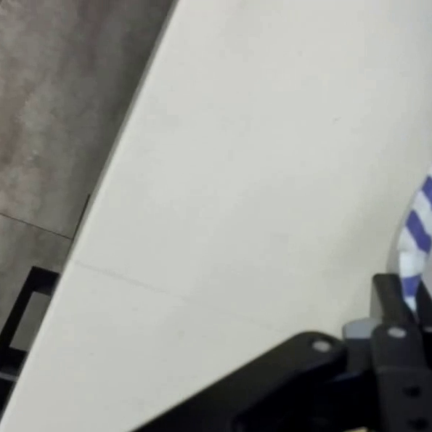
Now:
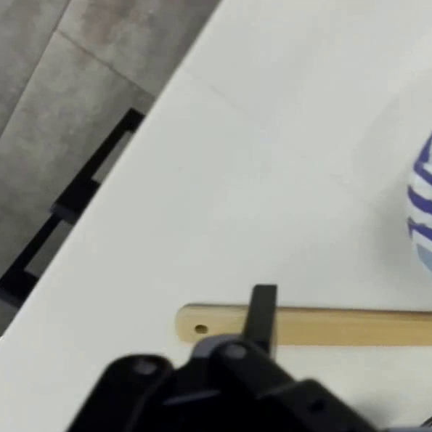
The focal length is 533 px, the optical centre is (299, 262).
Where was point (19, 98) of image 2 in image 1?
out of view
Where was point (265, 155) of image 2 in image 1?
[181, 317]
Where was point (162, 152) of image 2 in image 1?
[75, 343]
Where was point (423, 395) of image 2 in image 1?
out of view
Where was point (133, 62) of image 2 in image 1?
[27, 204]
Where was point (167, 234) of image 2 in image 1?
[99, 419]
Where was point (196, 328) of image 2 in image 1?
out of view
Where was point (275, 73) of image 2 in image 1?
[171, 242]
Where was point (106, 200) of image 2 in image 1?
[25, 405]
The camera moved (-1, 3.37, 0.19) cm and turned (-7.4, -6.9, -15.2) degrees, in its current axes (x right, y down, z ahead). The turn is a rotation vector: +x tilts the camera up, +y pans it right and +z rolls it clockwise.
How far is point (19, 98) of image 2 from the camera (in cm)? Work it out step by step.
In image 1: out of view, so can't triangulate
Estimated depth ~ 115.3 cm
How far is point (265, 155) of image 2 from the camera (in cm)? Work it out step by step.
In image 1: (181, 317)
Lens distortion: small
With the camera's turn undone = (181, 317) rotated by (7.4, 6.9, 15.2) degrees = (245, 225)
Disparity in y = 225 - 155 = 70 px
Pixels from centre = 225 - 262 = -37 px
Depth = (focal length * move down - pixels from centre * move ahead) / disparity = (533 * 3.37 - (-37) * 0.19) / 70 = (1796.21 - (-7.03)) / 70 = 1803.24 / 70 = 25.8 cm
